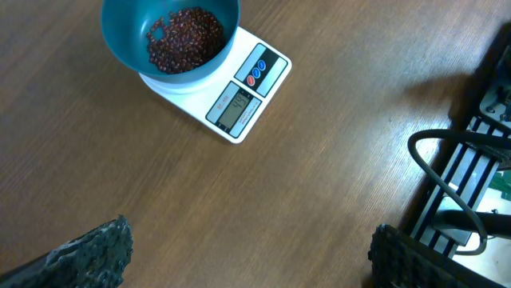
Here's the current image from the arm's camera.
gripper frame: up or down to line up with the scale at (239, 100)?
down
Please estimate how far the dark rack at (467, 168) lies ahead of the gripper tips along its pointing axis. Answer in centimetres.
23.9
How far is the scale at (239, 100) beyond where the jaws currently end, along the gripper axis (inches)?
11.7
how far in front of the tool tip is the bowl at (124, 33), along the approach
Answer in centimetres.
29.9
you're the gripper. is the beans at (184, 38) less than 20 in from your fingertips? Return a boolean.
true
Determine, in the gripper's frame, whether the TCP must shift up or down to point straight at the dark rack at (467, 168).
down
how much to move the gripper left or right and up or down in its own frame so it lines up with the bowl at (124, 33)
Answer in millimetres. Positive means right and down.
-174, -54
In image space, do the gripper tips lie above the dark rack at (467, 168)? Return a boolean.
false
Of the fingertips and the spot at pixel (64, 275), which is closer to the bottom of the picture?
the spot at pixel (64, 275)
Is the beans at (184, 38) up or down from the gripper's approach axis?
up
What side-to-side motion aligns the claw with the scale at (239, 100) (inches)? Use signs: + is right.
-0.9
